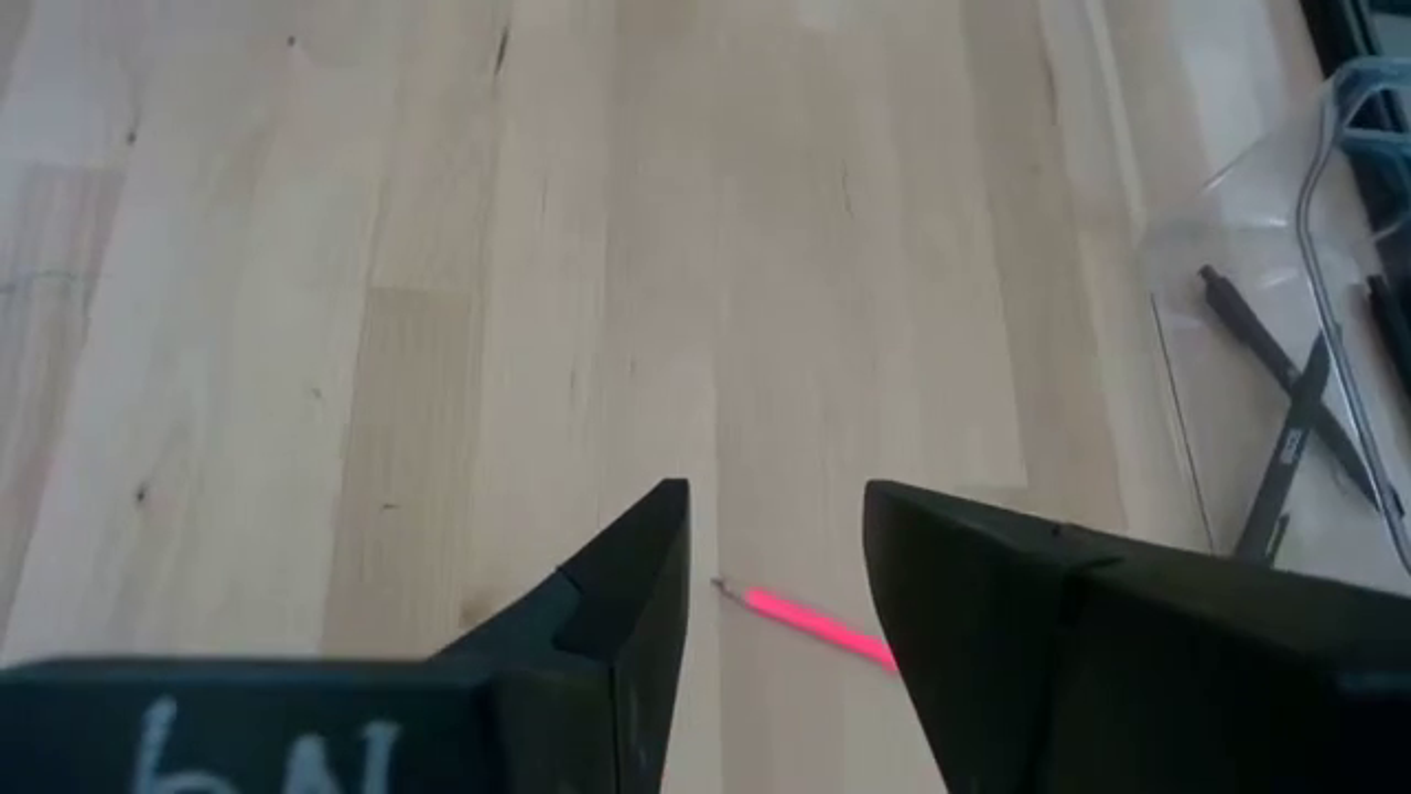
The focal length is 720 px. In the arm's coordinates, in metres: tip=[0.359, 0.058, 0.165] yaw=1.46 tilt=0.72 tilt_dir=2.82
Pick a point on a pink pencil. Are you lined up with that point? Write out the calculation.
Pink pencil: at (761, 603)
Going straight down, the gripper lands at: (646, 601)
Gap right in the picture ≈ 0.045 m
Gap up in the picture ≈ 0.000 m
Picture right, in the arm's axes = (cos(yaw), sin(yaw)) = (cos(1.46), sin(1.46)) = (0.111, 0.994)
Picture up, in the arm's axes = (-sin(yaw), cos(yaw)) = (-0.994, 0.111)
Move = gap right × picture right + gap up × picture up = 0.045 × (0.111, 0.994) + 0.000 × (-0.994, 0.111) = (0.005, 0.045) m
Goal = tip + move = (0.359, 0.058) + (0.005, 0.045) = (0.364, 0.103) m
Length of the move = √(0.005² + 0.045²) = 0.045 m
Lined up (within 0.02 m)? 0.045 ≥ 0.02, so no
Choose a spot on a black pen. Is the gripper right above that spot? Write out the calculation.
Black pen: at (1266, 521)
Going straight down, the gripper lands at: (646, 601)
Gap right in the picture ≈ 0.295 m
Gap up in the picture ≈ 0.040 m
Picture right, in the arm's axes = (cos(yaw), sin(yaw)) = (cos(1.46), sin(1.46)) = (0.111, 0.994)
Picture up, in the arm's axes = (-sin(yaw), cos(yaw)) = (-0.994, 0.111)
Move = gap right × picture right + gap up × picture up = 0.295 × (0.111, 0.994) + 0.040 × (-0.994, 0.111) = (-0.007, 0.298) m
Goal = tip + move = (0.359, 0.058) + (-0.007, 0.298) = (0.352, 0.356) m
Length of the move = √((-0.007)² + 0.298²) = 0.298 m
Lined up (within 0.02 m)? 0.298 ≥ 0.02, so no
